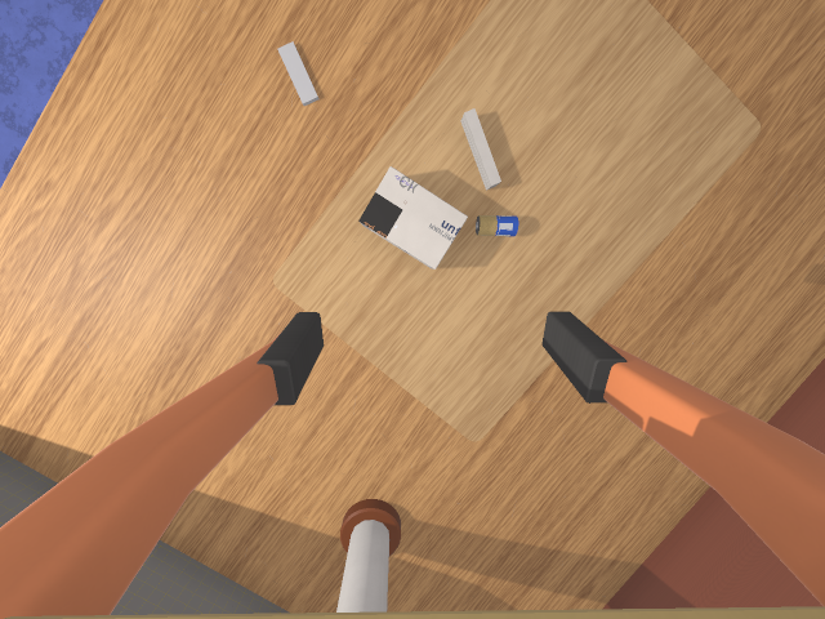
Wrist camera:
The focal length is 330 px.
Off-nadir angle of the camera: 8 deg
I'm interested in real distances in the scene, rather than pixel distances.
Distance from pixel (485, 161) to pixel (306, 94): 0.239 m
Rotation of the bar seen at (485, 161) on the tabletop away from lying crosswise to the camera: 67 deg
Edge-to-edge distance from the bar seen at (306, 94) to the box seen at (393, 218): 0.132 m
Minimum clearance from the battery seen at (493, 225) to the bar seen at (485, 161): 0.034 m
